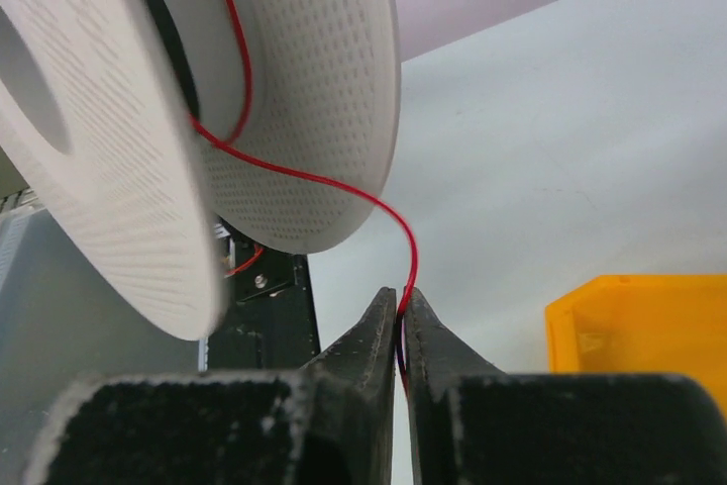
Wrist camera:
Which direction, left or right, would you tug the orange bin at (726, 328) to get it farther from the middle of the image?
[A] left [B] right
B
Scanning this image right to left, as in Arabic, would you reach the white perforated spool at (87, 120) before or after the centre?
[A] before [B] after
B
